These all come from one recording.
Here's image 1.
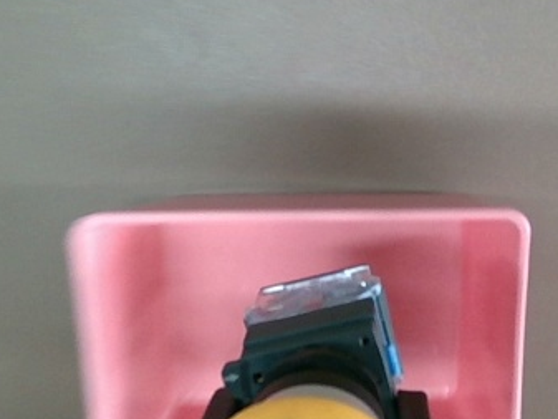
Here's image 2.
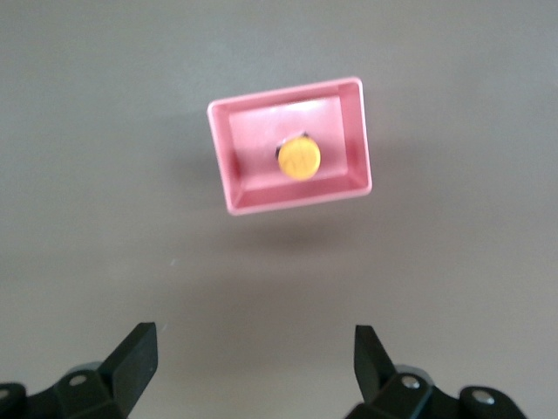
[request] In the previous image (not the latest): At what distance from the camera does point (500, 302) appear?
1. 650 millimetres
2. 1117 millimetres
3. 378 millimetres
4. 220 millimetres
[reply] 4. 220 millimetres
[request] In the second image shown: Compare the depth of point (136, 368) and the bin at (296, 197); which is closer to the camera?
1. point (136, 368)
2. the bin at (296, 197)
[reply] 1. point (136, 368)
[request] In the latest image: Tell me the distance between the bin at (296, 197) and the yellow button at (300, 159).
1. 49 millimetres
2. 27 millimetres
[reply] 1. 49 millimetres
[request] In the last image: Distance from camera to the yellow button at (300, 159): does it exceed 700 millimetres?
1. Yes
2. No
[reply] 2. No
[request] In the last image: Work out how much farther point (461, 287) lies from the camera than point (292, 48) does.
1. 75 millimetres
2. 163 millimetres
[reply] 1. 75 millimetres
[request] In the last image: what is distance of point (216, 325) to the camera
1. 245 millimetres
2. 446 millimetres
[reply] 2. 446 millimetres
